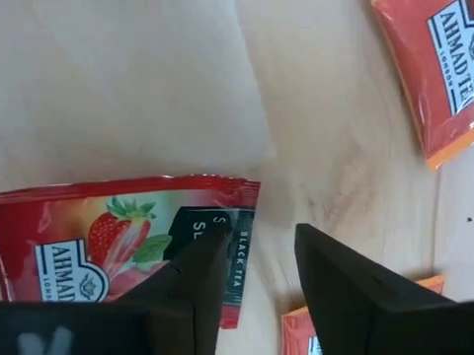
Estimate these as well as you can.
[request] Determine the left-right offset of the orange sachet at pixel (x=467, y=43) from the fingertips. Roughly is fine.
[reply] It comes to 2 in to the right.
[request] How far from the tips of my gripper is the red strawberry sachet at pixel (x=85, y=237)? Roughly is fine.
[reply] The red strawberry sachet at pixel (x=85, y=237) is 2 in away.
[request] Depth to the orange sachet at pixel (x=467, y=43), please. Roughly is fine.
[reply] Around 4 in.
